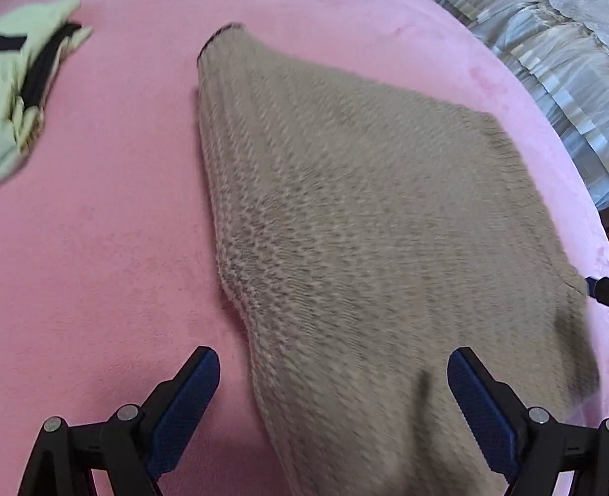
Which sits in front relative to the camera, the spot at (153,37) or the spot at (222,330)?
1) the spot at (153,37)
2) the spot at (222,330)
2
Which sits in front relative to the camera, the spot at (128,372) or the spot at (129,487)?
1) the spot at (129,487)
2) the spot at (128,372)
1
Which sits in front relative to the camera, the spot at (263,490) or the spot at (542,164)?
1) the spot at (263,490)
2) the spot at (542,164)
1
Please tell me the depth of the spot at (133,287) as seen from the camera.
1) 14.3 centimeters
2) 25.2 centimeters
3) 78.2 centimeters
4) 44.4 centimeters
1
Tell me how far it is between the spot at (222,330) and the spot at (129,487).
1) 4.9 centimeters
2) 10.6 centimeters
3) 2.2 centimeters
2
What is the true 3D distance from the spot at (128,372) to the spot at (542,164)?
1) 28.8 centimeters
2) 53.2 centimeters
2
